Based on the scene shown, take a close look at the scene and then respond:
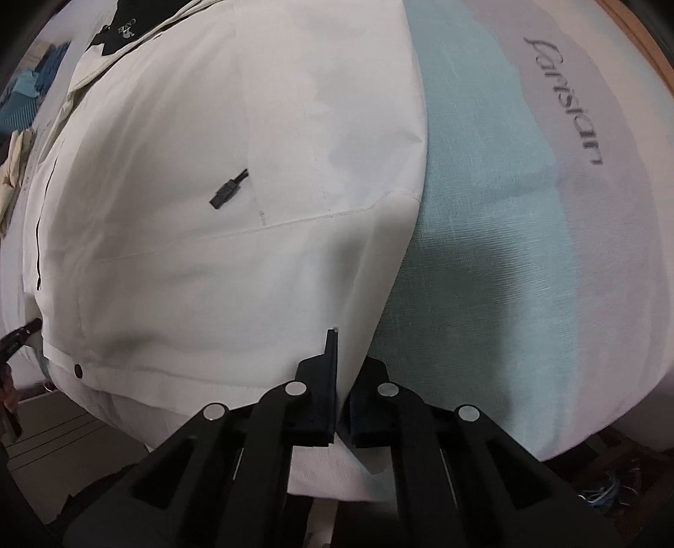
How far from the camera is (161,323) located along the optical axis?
133mm

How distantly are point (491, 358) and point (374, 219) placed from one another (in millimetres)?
82

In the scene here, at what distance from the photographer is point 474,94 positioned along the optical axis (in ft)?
0.329

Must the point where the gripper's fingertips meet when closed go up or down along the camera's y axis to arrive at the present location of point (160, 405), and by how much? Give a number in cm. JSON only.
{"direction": "down", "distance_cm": 5.5}

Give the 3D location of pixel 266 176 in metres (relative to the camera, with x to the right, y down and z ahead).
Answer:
(-0.039, -0.050, 0.122)

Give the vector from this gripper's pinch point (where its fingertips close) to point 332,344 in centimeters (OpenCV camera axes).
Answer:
(-0.5, -0.9, -3.0)

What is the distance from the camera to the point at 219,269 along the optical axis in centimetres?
12.6

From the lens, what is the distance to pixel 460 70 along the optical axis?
0.101m

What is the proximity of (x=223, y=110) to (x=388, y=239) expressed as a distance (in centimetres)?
13.4

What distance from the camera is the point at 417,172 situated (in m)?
0.105

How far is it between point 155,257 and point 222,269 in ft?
0.201

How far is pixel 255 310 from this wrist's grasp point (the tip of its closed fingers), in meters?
0.049

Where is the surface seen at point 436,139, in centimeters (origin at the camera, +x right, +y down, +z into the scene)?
(4.3, -6.2, 10.3)

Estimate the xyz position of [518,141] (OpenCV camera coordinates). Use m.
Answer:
(0.089, -0.068, 0.097)

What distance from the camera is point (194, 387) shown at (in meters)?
0.127

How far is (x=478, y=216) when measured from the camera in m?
0.101

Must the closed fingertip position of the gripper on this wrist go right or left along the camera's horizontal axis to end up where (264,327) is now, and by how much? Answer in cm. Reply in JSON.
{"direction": "left", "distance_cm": 4.0}

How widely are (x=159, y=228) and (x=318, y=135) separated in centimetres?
11.6

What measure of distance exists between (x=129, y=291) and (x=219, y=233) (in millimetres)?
97

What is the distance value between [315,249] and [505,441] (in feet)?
0.339

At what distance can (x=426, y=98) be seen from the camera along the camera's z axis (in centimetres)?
10.4

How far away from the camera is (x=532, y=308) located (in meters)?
0.097
